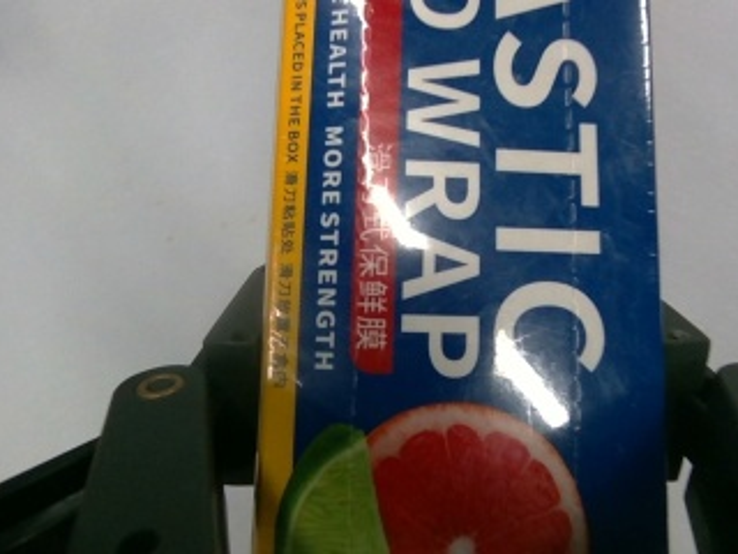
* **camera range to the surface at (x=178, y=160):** 17.8cm.
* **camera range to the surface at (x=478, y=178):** 6.8cm.
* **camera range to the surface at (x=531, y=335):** 6.5cm.
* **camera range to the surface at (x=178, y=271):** 17.1cm.
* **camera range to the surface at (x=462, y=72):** 7.1cm.
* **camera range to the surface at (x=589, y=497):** 6.2cm.
